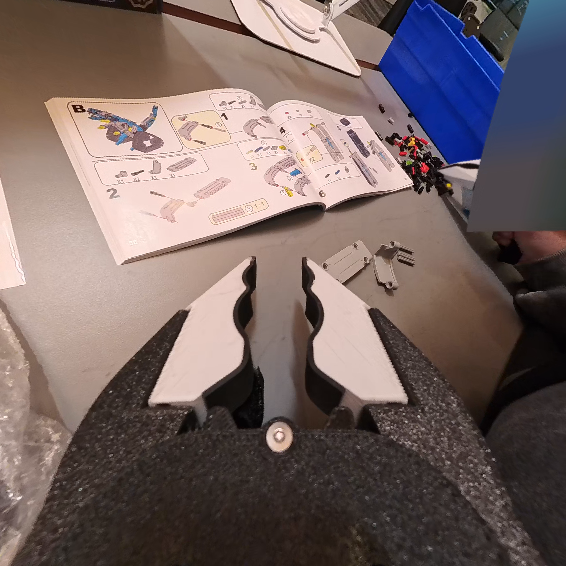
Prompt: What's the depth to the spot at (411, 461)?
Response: That's 4.8 cm.

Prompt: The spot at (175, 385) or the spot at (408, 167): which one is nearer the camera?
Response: It looks like the spot at (175, 385) is nearer.

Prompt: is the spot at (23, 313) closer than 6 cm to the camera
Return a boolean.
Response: false

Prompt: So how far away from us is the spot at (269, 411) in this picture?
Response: Looks like 14.5 cm.

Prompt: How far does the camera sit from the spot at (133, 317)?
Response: Depth: 13.3 cm.

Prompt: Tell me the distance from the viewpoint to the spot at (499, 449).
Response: I'd say 18.8 cm.

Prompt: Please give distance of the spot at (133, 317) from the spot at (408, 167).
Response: ~39.5 cm

